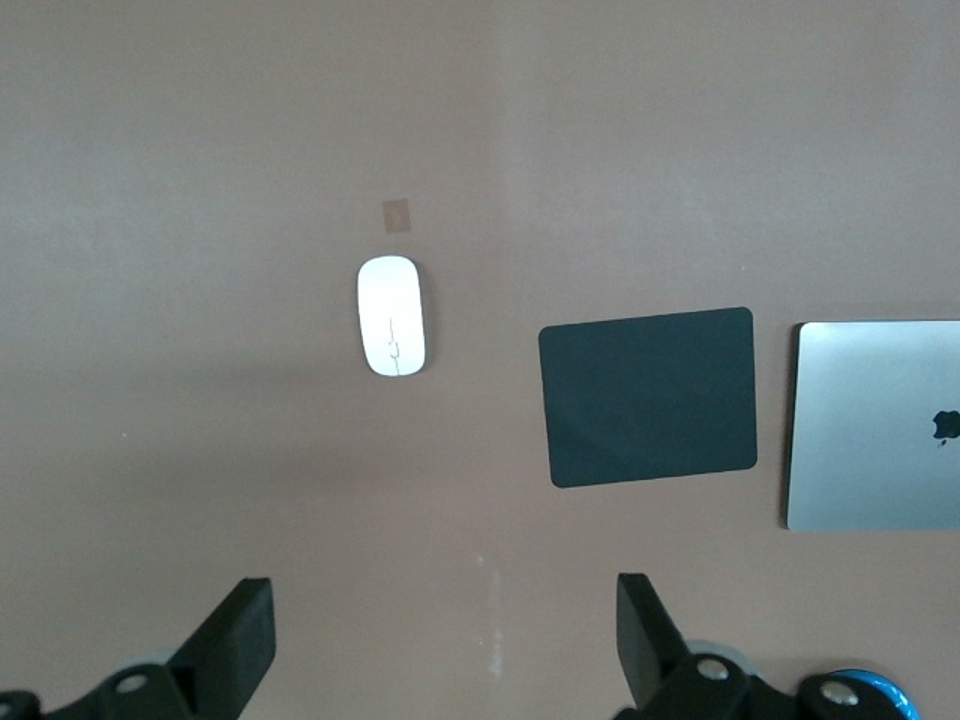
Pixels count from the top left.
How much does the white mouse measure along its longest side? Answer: About 11.3 cm.
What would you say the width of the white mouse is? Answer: About 5.9 cm.
